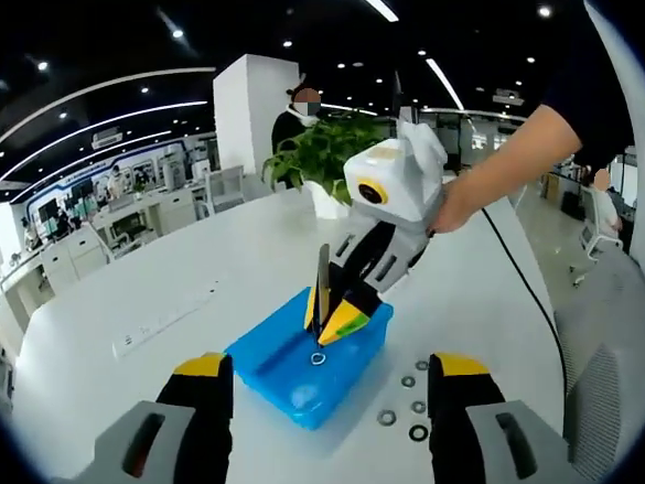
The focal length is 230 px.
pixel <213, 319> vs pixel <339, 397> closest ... Pixel <339, 397>.
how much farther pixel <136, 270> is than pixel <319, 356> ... 26.9 cm.
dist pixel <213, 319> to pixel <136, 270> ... 42.6 cm.
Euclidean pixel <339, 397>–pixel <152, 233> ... 321.5 cm.
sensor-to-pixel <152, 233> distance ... 246.6 cm.
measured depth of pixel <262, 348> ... 25.0 cm.
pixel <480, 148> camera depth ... 435.8 cm.
